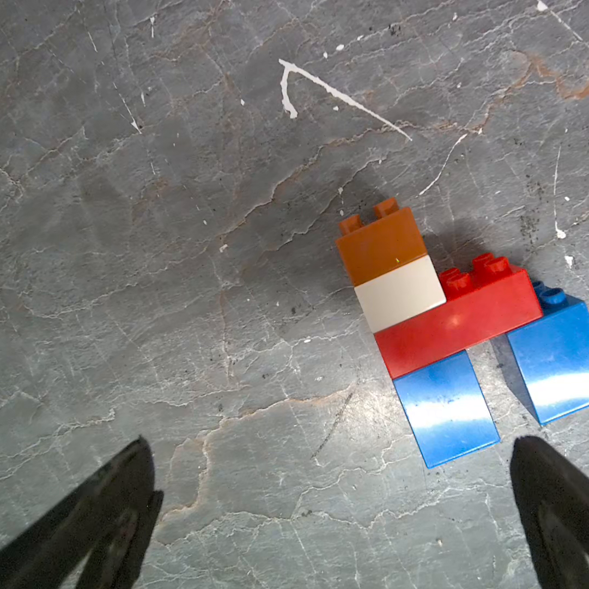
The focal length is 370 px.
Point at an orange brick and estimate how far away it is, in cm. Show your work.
Location: (383, 244)
Opposite edges: (341, 256), (415, 223)
Size in the image = √((415 - 341)² + (256 - 223)²) = 81 px
Physical size ≈ 3.1 cm
Distance = focal length × physical size / size in the image = 370 × 3.1 / 81 = 14.2 cm
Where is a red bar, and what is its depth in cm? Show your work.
Location: (492, 298)
Opposite edges: (377, 343), (529, 279)
Size in the image = √((529 - 377)² + (343 - 279)²) = 165 px
Physical size ≈ 6.2 cm
Distance = focal length × physical size / size in the image = 370 × 6.2 / 165 = 13.9 cm
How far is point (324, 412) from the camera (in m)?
0.181
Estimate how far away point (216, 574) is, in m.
0.194
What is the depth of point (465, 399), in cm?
14.4
